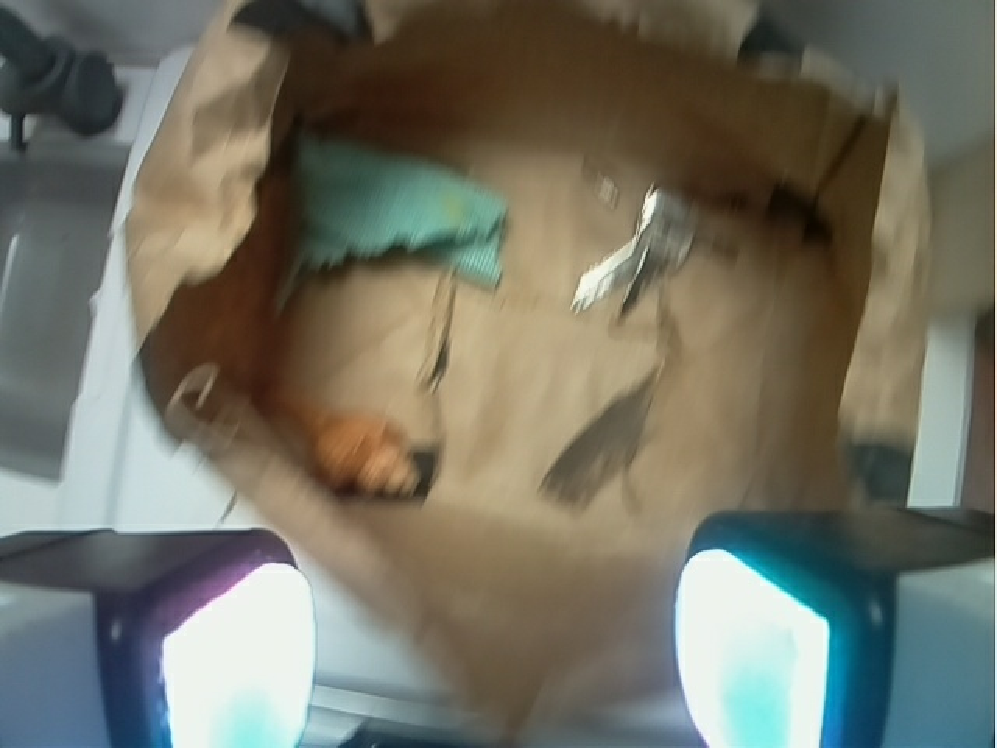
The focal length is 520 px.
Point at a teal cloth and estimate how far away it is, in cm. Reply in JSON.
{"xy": [371, 201], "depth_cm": 22.1}
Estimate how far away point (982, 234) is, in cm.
20.8
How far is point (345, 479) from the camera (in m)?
0.223
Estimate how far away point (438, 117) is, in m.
0.243
